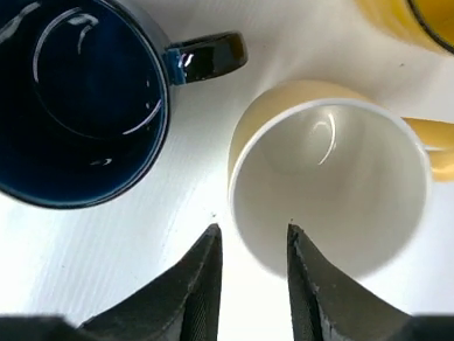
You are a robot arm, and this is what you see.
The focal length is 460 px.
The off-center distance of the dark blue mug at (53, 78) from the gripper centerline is 0.108 meters left.
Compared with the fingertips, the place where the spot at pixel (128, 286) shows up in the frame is lower.
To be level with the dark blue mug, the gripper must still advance 0.116 meters.
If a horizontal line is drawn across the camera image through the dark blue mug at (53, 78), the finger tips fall below it.
